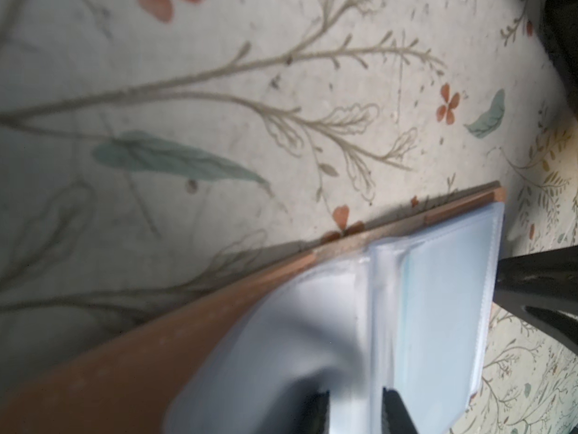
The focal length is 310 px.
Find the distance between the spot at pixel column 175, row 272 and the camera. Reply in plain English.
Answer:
The range from the camera to the spot at pixel column 175, row 272 is 2.7 inches.
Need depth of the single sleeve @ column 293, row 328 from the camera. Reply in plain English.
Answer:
In this image, the depth of the single sleeve @ column 293, row 328 is roughly 3.1 inches.
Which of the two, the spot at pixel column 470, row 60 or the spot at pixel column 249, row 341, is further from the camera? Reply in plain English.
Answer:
Of the spot at pixel column 470, row 60 and the spot at pixel column 249, row 341, the one sitting further away is the spot at pixel column 470, row 60.
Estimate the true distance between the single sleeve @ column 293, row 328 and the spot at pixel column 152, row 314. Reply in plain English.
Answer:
The 3D distance between the single sleeve @ column 293, row 328 and the spot at pixel column 152, row 314 comes to 1.2 inches.
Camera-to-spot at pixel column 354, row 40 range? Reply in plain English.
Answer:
In camera coordinates, the spot at pixel column 354, row 40 has a depth of 3.0 inches.
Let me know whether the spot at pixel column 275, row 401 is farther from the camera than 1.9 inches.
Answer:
Yes
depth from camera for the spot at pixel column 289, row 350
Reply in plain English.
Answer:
The spot at pixel column 289, row 350 lies at roughly 3.1 inches from the camera.
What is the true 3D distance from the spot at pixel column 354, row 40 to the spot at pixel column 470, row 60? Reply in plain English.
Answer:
Straight-line distance, the spot at pixel column 354, row 40 to the spot at pixel column 470, row 60: 2.0 inches.
